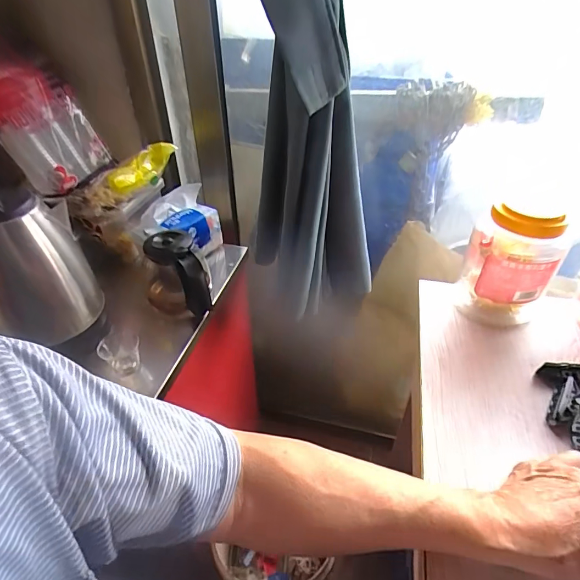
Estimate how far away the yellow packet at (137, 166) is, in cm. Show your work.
Endpoints: (111, 191), (176, 147)
Real size ≈ 13.9 cm
Apparent size = √((176 − 111)² + (191 − 147)²) = 78 px
Focal length ≈ 400 px
Distance = focal length × real size ÷ apparent size = 400 × 13.9 ÷ 78 = 71.3 cm
